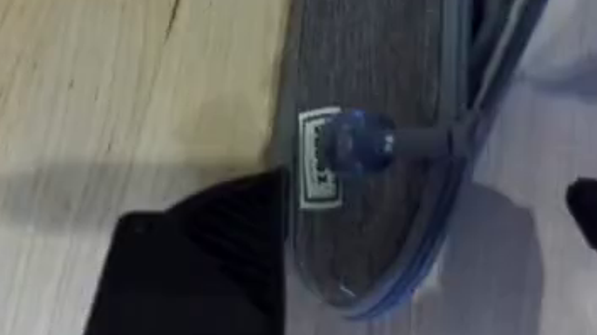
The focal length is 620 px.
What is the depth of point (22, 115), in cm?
25.9
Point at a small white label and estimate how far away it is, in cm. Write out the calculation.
Location: (322, 190)
Edges: (319, 111), (321, 209)
Apparent size = sqrt((321 - 319)**2 + (209 - 111)**2) = 98 px
Physical size ~ 3.4 cm
Distance from the camera = focal length * physical size / apparent size = 620 * 3.4 / 98 = 21.5 cm
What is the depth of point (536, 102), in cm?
29.7
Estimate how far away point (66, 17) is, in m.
0.269
